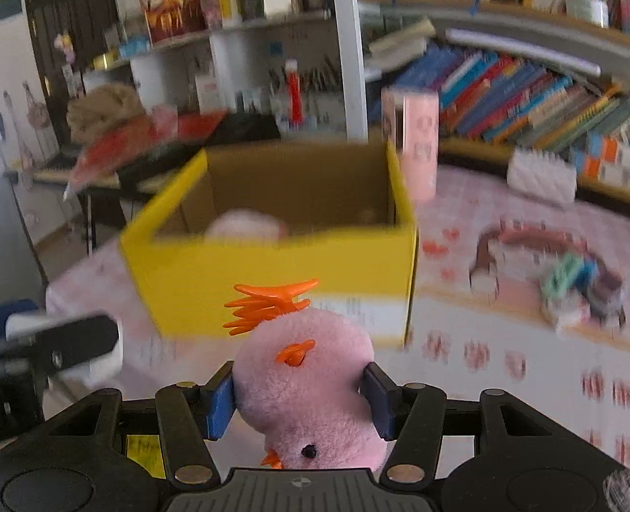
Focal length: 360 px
(1) Which has the larger depth value, the pink plush located at x=306, y=388 or the pink patterned tablecloth located at x=528, y=349? Tell me briefly.
Solution: It would be the pink patterned tablecloth.
(2) I'm wondering how far the spot at pixel x=573, y=147 is from the pink plush located at x=306, y=388. (Unit: millimeters) A rough figure will do. Tell me briefly.
Solution: About 702 mm.
(3) How far away from the viewer does the spot at pixel x=189, y=222 sit in millimeters? A rough figure will do. Tell me briefly.
Solution: Around 391 mm.
(4) Can you tell how far the spot at pixel x=272, y=250 is from the camera in millimeters? A rough figure will do. Tell me briefly.
Solution: It's roughly 256 mm from the lens.
(5) Let me know the depth of the spot at pixel x=203, y=107. (Unit: millimeters) A rough figure will do. Tell me briefly.
Solution: That's 974 mm.
